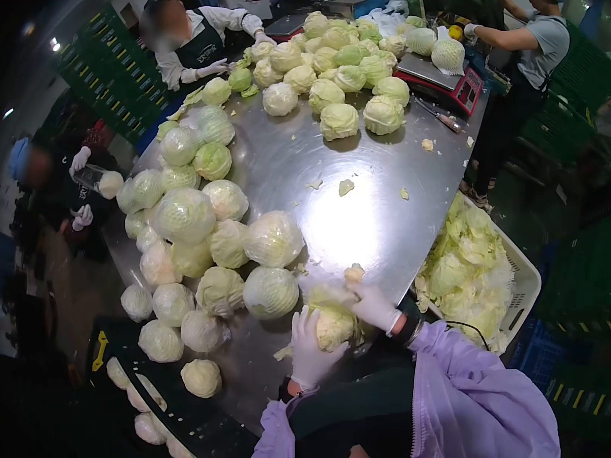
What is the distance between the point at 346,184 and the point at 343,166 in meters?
0.060

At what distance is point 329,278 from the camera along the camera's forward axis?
56.2 cm

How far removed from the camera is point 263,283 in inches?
18.94

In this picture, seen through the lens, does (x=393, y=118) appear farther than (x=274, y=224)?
Yes

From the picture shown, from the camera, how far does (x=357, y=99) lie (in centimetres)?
73.4

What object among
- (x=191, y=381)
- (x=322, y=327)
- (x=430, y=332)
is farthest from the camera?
(x=191, y=381)

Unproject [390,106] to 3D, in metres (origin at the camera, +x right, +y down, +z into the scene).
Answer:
(0.233, -0.352, 0.571)

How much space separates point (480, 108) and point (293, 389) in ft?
3.446

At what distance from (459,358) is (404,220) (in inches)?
15.06

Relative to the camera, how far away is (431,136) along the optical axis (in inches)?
24.74

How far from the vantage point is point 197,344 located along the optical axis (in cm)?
49.7

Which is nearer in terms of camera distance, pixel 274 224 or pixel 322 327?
pixel 322 327

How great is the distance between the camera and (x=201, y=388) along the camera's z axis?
0.464 metres

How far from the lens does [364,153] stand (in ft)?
2.179

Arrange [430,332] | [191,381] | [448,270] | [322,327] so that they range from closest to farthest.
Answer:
1. [430,332]
2. [322,327]
3. [191,381]
4. [448,270]

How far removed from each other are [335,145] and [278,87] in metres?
0.296

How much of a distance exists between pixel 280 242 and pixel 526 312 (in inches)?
37.16

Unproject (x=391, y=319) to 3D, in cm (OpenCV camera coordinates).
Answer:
(15.0, 16.4, 37.9)

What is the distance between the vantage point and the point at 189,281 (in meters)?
0.690

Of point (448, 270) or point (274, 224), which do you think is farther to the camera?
point (448, 270)

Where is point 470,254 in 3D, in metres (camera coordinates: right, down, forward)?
(0.533, 0.088, 0.625)

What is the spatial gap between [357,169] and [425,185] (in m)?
0.202

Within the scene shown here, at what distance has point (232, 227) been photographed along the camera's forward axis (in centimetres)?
57.6
